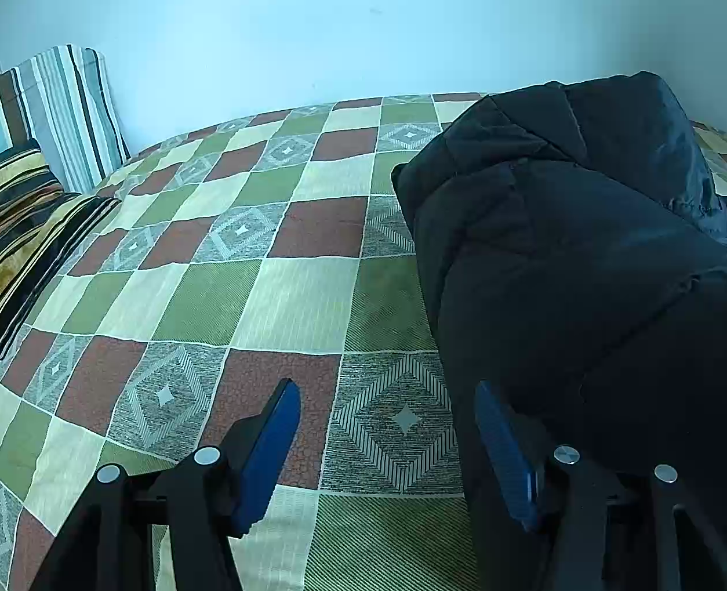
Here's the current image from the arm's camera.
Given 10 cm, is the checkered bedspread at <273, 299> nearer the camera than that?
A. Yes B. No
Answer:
B. No
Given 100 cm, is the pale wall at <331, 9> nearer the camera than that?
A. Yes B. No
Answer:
A. Yes
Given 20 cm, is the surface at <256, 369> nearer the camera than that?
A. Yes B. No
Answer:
B. No
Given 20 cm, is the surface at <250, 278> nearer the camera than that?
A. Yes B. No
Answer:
B. No
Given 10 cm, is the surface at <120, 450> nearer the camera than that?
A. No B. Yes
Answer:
A. No
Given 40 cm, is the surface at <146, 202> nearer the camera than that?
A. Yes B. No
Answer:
B. No
